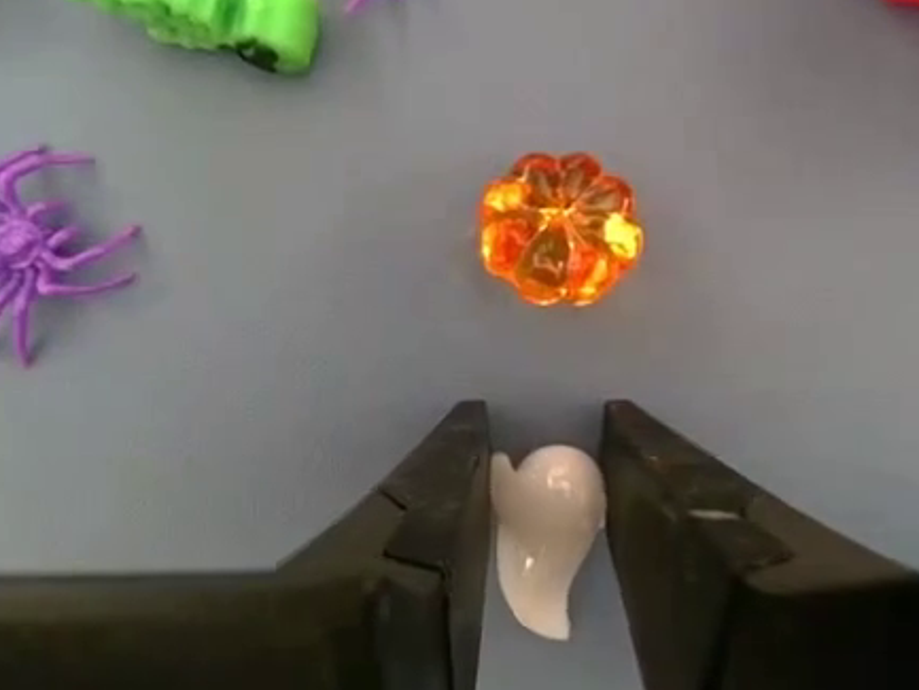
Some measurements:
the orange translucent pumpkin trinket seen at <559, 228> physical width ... 2.3 cm.
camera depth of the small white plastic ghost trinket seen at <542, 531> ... 9.8 cm.
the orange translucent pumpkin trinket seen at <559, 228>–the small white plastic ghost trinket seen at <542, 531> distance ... 4.3 cm.
